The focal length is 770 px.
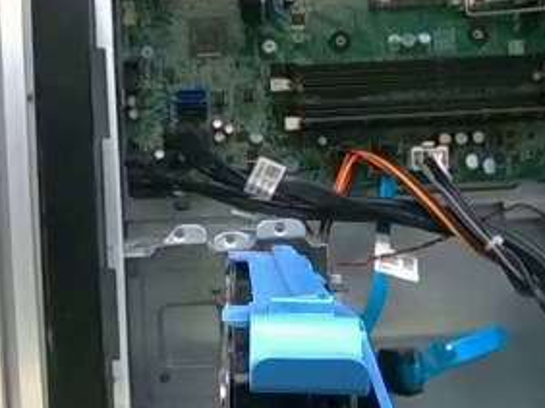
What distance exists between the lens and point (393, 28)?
417 mm

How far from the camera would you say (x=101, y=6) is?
0.863 ft

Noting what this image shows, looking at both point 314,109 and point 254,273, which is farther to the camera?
point 314,109

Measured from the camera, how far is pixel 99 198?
26.0 centimetres

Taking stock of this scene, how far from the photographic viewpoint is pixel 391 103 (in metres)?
0.406

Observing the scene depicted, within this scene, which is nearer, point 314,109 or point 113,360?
point 113,360

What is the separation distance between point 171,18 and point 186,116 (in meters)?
0.055

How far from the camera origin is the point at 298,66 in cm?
40.6

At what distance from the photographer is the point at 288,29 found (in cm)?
41.5

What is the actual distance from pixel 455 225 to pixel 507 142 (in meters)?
0.082

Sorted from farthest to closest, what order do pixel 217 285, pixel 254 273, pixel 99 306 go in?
pixel 217 285, pixel 99 306, pixel 254 273

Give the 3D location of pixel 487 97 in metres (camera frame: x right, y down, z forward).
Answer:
(0.113, -0.056, 0.408)

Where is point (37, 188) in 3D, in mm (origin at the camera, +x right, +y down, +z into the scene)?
(-79, -5, 255)

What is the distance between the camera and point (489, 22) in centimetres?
41.8

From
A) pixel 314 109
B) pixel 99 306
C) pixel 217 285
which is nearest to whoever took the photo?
pixel 99 306

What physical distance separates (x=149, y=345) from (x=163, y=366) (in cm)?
1.4

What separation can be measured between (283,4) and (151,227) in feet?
0.462

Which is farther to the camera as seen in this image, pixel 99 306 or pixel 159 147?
pixel 159 147

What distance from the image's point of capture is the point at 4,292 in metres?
0.433

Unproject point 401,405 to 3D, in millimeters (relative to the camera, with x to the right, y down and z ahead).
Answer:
(71, 112, 436)

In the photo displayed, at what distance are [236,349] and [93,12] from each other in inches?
6.73

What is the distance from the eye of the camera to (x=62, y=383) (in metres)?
0.257

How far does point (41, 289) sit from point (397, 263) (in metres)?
0.180
